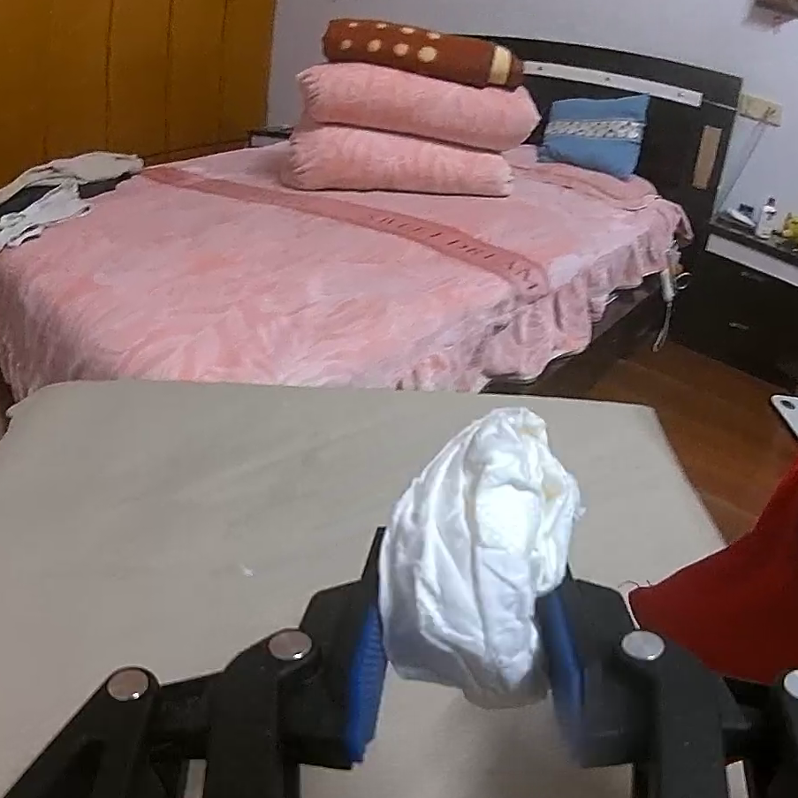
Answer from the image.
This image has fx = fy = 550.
A grasp on the white tissue wad seen at (x=479, y=534) requires a jaw opening of about 3.4 cm.
From the look of it, the dark nightstand seen at (x=754, y=306) is 166.3 cm from the camera.
The distance from the camera to the white tissue wad seen at (x=479, y=534) comes out to 8.9 cm.
